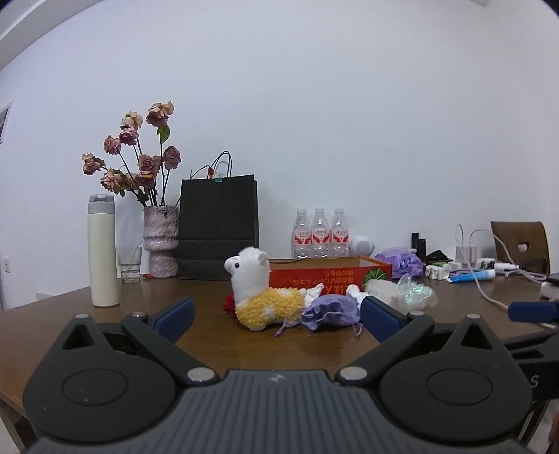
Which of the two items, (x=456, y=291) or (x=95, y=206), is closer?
(x=95, y=206)

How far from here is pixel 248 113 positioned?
2.921ft

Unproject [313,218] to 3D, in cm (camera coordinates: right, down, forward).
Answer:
(11.8, -5.3, 87.3)

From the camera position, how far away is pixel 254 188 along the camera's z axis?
2.583 feet

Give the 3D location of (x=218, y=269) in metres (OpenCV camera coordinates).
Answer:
(-0.181, 0.106, 0.773)

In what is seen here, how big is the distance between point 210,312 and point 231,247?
1.140ft

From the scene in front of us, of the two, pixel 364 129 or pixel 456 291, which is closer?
pixel 456 291

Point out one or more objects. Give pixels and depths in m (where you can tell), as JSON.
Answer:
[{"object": "clear crinkled plastic bag", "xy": [414, 295]}, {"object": "purple drawstring pouch", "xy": [330, 313], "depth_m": 0.326}, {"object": "black paper bag", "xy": [218, 227], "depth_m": 0.779}, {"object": "glass", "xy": [130, 265]}, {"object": "shallow red cardboard box", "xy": [332, 276], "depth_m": 0.494}, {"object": "white flask", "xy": [102, 251], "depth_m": 0.422}]

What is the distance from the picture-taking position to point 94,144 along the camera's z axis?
0.904 meters

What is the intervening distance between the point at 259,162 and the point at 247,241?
0.983ft

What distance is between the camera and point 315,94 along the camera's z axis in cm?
88.5

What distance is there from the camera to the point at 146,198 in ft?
2.542

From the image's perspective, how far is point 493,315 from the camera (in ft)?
0.973

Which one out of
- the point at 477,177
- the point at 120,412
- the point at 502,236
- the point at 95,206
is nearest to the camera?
the point at 120,412

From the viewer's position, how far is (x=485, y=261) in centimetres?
68.6

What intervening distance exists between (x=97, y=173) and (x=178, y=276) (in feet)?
1.979

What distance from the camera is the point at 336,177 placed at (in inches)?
34.75

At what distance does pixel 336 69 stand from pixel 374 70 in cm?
16.6
